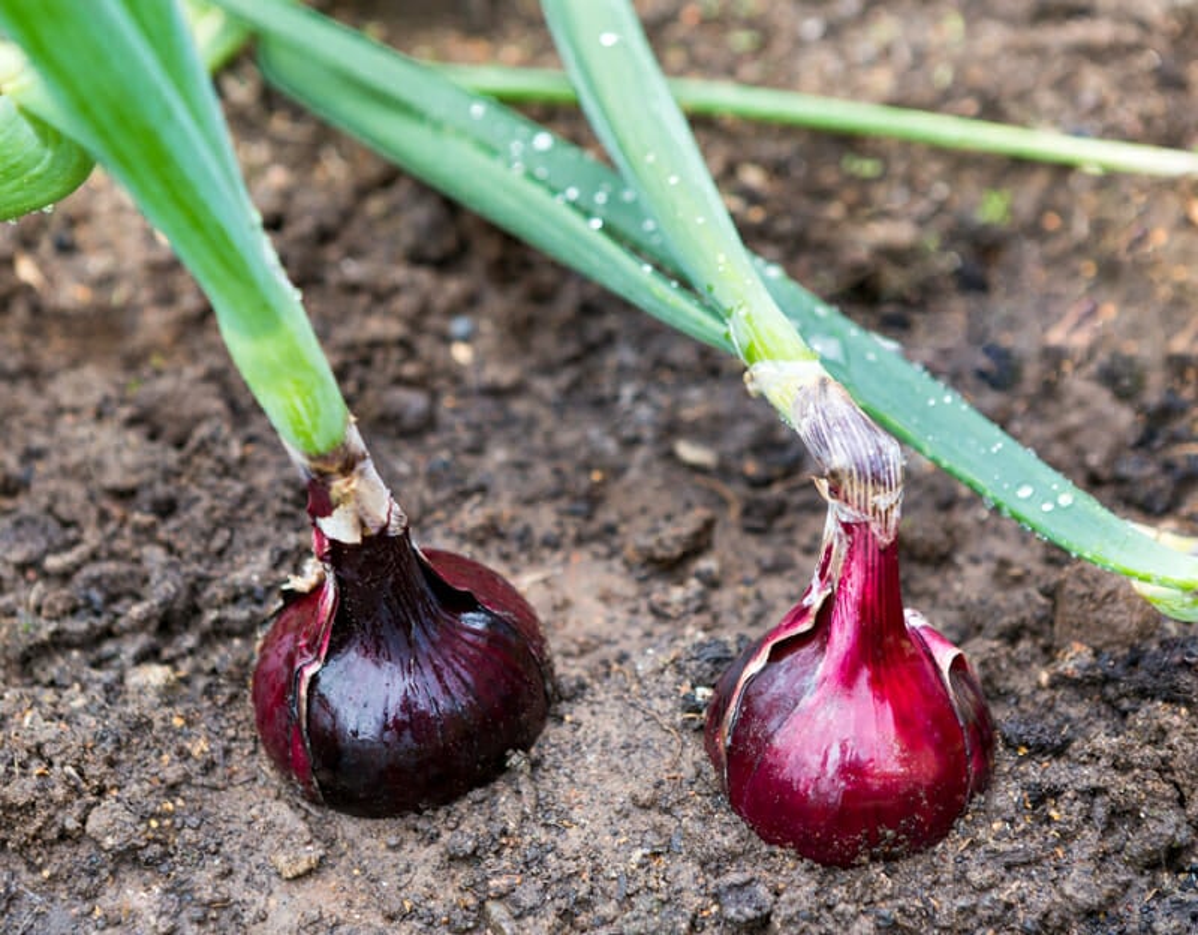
[request] What is the depth value of the onion growing in soil seen at <849, 678>? No need to be exact.
[reply] around 479 millimeters
[request] Along the viewing direction, how far away is the red onion seen at <394, 663>? No need to be exact.
[reply] around 494 millimeters
[request] To pick up the onion growing in soil seen at <849, 678>, how wide is it across? No need to be exact.
[reply] around 59 millimeters
[request] To pick up the red onion seen at <394, 663>, how wide is it across? No need to be exact.
[reply] around 71 millimeters
